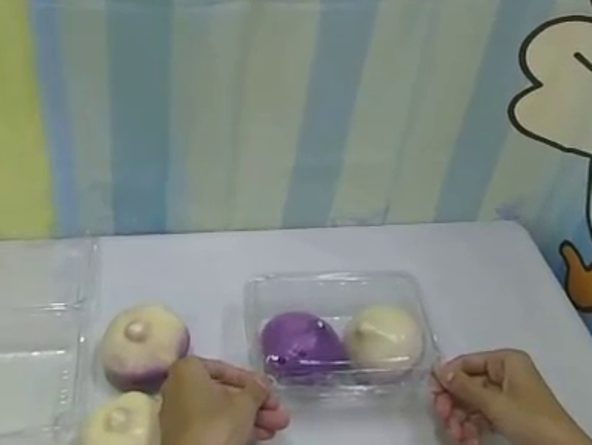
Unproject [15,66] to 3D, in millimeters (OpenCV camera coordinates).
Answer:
(-241, -147, 596)

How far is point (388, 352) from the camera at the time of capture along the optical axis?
26.92 inches

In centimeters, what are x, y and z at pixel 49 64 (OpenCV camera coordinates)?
(-21.3, -14.9, 60.0)

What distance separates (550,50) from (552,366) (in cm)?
35.0

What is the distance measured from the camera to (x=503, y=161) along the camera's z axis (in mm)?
840

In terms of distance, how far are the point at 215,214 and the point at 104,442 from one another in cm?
29.0

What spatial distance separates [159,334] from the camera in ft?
2.166

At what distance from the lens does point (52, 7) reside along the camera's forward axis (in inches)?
21.74

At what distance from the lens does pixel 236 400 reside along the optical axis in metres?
0.572

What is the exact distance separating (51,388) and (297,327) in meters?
0.222

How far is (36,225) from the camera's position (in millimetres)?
767

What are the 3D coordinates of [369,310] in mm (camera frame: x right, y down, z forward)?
(68, 89, 709)

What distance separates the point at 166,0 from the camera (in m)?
0.566

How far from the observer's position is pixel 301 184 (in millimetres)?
794

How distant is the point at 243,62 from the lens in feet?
2.109

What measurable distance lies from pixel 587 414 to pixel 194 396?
1.282 feet
